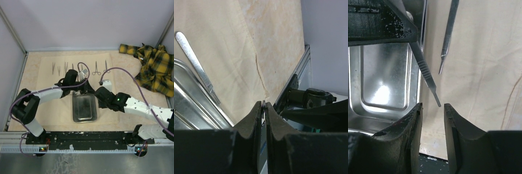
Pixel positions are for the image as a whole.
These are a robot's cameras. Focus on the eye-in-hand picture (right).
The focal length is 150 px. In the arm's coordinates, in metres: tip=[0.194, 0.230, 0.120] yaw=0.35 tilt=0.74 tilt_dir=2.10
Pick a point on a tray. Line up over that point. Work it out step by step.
Tray: at (385, 76)
Spot straight below the gripper: (444, 89)
Gap right in the image ≈ -0.107 m
Gap up in the image ≈ 0.020 m
Image right, in the arm's axes = (cos(yaw), sin(yaw)) = (cos(0.35), sin(0.35)) = (0.939, 0.343)
Image up, in the arm's axes = (-sin(yaw), cos(yaw)) = (-0.343, 0.939)
Move = gap right × image right + gap up × image up = -0.107 × (0.939, 0.343) + 0.020 × (-0.343, 0.939) = (-0.107, -0.018) m
Goal = tip + move = (0.194, 0.230) + (-0.107, -0.018) = (0.087, 0.212) m
Length of the move = √((-0.107)² + (-0.018)²) = 0.109 m
Lined up to begin with (within 0.02 m)? 0.109 ≥ 0.02, so no
